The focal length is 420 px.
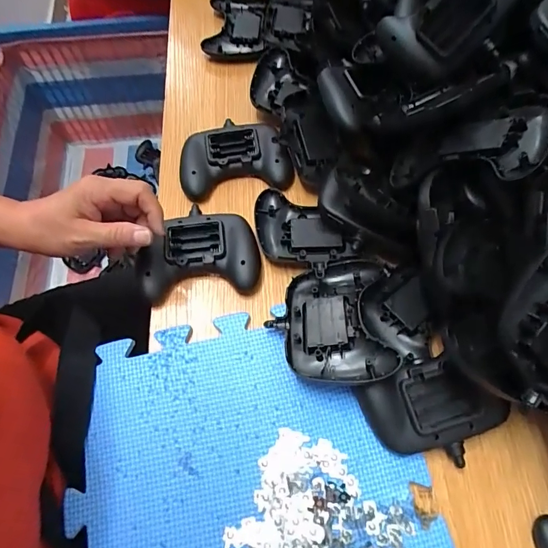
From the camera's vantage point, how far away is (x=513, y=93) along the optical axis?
34.1 centimetres

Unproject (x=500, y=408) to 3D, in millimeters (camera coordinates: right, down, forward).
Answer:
(176, 105, 327)

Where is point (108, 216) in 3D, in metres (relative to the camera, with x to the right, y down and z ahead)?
(-0.139, -0.048, 0.346)

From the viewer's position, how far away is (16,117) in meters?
1.146

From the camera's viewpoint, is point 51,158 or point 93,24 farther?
point 51,158

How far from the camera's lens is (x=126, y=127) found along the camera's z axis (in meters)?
1.325

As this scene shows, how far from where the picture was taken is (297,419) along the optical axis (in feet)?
1.145

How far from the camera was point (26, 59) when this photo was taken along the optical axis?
1.090 m

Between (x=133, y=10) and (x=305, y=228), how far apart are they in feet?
3.015

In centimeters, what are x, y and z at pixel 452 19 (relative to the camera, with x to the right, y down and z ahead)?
(16.2, -23.1, 37.6)

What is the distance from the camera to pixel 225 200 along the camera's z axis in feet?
1.485

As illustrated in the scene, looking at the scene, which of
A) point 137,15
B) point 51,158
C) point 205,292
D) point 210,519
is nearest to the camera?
point 210,519

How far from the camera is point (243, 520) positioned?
12.54 inches

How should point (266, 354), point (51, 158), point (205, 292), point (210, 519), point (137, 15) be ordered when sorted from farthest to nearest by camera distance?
point (51, 158) → point (137, 15) → point (205, 292) → point (266, 354) → point (210, 519)

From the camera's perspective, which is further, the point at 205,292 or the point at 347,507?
the point at 205,292

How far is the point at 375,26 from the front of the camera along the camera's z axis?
427 mm

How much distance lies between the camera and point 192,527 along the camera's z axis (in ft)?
1.045

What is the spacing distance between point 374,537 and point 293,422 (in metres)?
0.099

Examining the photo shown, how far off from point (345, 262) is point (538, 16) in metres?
0.252

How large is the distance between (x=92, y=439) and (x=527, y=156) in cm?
40.8

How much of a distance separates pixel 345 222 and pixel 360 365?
0.143 meters

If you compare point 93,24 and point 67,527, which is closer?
point 67,527

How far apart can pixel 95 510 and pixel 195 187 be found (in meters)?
0.311
